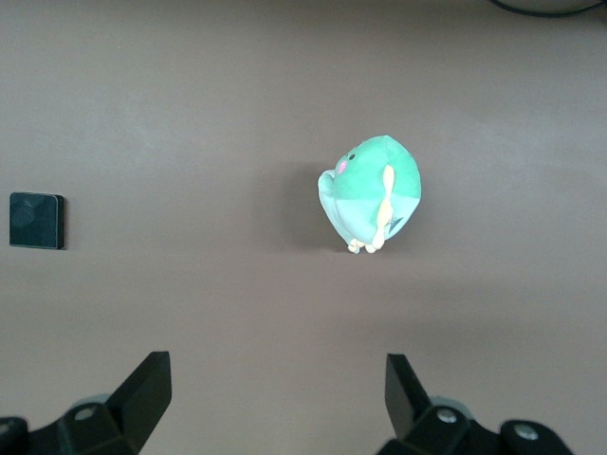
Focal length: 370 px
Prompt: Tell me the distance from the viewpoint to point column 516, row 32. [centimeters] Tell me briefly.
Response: The camera is 56.7cm from point column 516, row 32.

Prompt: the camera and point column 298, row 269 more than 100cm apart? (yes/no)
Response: no

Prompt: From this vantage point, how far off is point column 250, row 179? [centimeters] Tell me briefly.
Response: Depth: 57.5cm.

